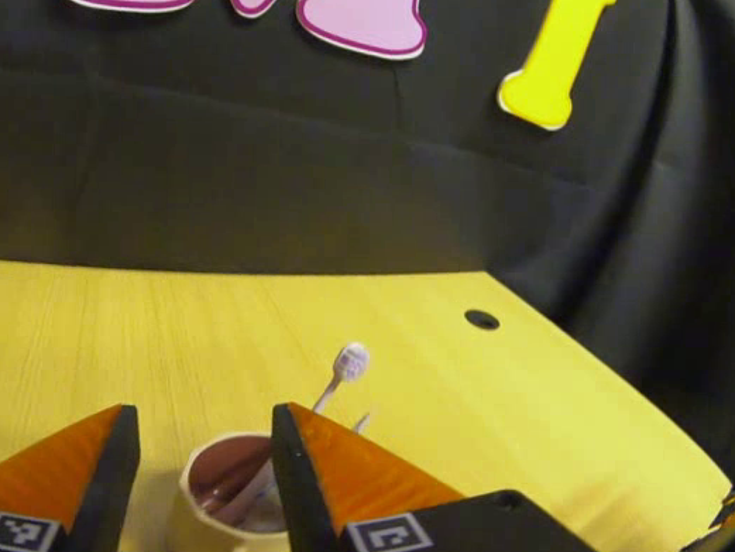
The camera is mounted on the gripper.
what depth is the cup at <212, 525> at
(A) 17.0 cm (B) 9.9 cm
A

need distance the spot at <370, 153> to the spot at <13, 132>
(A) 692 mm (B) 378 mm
B

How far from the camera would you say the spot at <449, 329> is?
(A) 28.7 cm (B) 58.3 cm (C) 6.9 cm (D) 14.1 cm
B

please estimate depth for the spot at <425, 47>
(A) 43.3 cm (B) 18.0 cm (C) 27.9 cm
A

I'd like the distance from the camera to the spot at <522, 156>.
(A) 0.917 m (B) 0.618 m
B

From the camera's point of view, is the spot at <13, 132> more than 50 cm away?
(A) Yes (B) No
B

